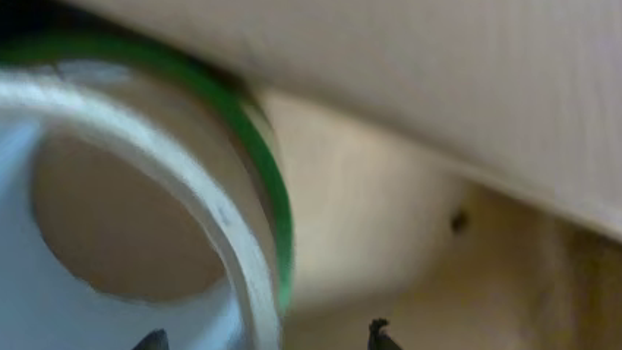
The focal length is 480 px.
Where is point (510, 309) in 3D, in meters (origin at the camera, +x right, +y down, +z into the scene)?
(0.068, 0.046, 0.168)

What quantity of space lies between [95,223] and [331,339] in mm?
88

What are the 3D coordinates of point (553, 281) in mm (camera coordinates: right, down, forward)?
(82, 36, 168)

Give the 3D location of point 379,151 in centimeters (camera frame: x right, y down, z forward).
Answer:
(2.2, -0.7, 15.5)

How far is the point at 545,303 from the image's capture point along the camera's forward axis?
0.169m

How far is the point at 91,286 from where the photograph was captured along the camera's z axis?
152 millimetres

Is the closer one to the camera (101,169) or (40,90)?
(40,90)

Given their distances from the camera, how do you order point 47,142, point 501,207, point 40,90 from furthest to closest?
point 501,207
point 47,142
point 40,90

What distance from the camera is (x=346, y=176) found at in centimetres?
15.5

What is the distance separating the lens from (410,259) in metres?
0.162

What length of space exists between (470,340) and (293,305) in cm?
6.3

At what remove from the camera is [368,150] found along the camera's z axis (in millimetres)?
154

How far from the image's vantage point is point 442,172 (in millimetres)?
158

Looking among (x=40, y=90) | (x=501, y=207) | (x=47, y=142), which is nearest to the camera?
(x=40, y=90)

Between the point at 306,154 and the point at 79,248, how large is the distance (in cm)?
8.0

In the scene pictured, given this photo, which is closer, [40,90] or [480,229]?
[40,90]

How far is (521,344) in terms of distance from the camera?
0.171m

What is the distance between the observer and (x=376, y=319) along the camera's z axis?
0.163 m

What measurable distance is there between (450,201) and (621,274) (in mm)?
65

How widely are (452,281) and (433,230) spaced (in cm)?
2.0

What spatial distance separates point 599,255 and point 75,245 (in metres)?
0.175

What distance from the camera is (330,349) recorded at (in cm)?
16.5
